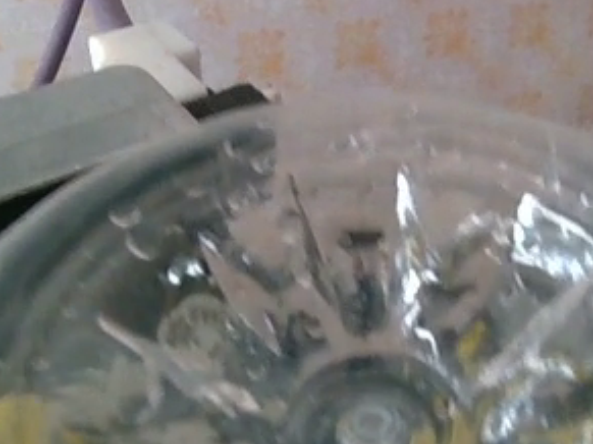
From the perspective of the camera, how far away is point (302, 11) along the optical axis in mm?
728

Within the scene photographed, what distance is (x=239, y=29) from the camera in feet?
2.362

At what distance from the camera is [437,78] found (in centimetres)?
77.8

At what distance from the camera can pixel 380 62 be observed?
760 mm

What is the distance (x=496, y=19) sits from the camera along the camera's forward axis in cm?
77.4

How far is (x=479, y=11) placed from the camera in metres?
0.767

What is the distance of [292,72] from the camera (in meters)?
0.743

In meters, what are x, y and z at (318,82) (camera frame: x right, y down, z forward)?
(0.022, -0.133, 0.752)

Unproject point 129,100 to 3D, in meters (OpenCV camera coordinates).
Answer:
(-0.024, -0.018, 0.117)

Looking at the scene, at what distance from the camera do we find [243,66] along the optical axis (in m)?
0.731

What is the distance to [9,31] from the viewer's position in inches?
26.69
